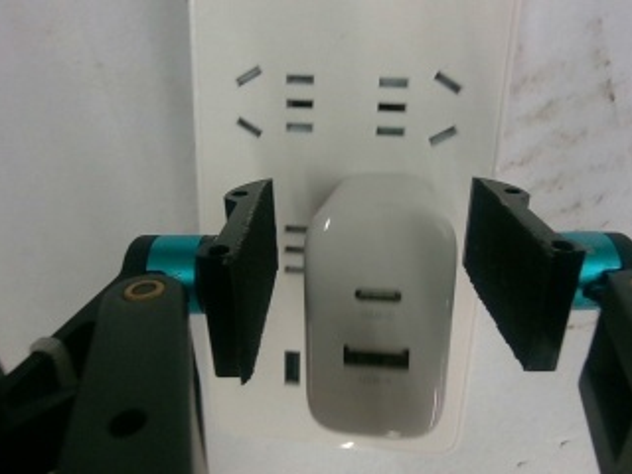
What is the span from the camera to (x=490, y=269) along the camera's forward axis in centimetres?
9.0

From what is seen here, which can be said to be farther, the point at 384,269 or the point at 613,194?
the point at 613,194

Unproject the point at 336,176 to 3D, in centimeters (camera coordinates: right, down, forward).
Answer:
(0.6, -1.7, 12.2)

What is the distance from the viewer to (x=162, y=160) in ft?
0.52

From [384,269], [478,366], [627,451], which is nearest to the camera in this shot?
[627,451]

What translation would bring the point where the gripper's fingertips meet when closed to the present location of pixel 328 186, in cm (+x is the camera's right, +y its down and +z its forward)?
(-1.1, -2.1, 1.1)

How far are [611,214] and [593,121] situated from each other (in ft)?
0.11

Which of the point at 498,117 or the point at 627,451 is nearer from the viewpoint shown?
the point at 627,451

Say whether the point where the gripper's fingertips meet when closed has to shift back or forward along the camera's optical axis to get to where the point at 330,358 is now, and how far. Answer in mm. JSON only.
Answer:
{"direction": "back", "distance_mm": 24}

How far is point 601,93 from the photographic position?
131 millimetres

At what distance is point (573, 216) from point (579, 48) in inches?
2.12

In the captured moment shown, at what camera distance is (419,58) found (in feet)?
0.36

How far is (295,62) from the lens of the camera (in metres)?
0.12

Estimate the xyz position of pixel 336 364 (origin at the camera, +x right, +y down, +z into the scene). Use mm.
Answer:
(4, 26, 88)

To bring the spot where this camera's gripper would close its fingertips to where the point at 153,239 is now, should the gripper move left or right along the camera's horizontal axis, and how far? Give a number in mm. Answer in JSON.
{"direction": "left", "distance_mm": 47}

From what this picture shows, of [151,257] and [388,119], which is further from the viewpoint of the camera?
[388,119]

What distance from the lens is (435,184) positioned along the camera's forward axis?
0.12 meters

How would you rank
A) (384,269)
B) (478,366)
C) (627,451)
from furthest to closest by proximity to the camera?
(478,366)
(384,269)
(627,451)

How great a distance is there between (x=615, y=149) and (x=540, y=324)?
0.10 metres

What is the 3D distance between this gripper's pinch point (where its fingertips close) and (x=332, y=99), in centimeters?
4.5

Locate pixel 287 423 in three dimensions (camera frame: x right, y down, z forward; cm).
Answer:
(-0.9, 6.3, 14.5)

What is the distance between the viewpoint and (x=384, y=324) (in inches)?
3.32

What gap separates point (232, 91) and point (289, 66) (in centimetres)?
1.8

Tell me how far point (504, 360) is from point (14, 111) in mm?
205

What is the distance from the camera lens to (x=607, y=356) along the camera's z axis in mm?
67

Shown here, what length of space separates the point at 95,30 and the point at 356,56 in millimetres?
97

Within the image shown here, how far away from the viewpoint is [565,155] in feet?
0.45
